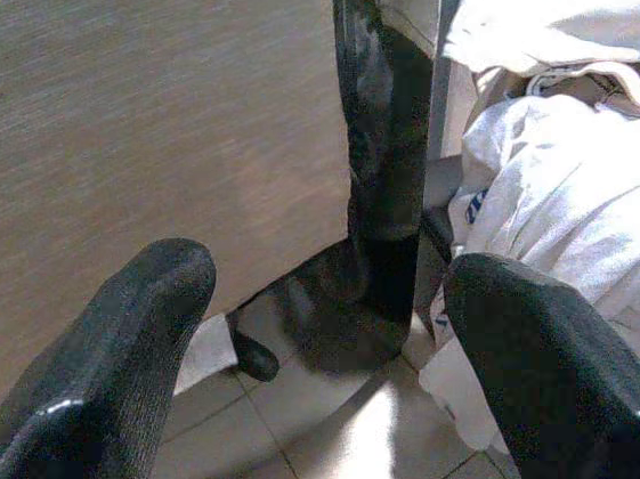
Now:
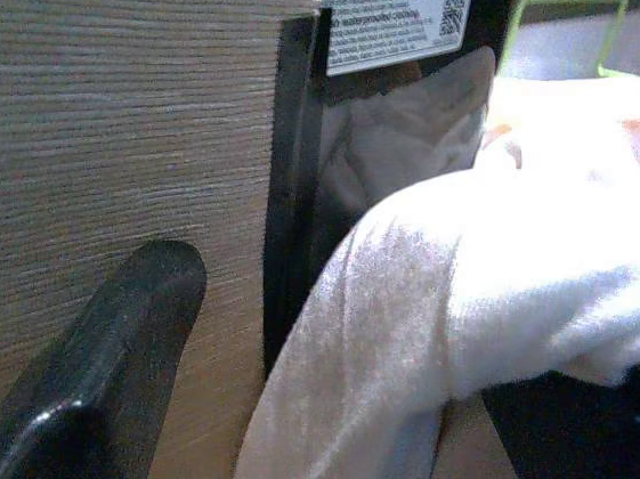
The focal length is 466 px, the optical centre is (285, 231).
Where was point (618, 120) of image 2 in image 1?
out of view
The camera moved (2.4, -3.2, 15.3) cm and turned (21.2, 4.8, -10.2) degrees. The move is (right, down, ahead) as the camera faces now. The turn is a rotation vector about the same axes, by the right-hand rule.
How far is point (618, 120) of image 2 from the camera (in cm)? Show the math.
In image 1: out of view, so can't triangulate
Depth by eye ≈ 22.2 cm
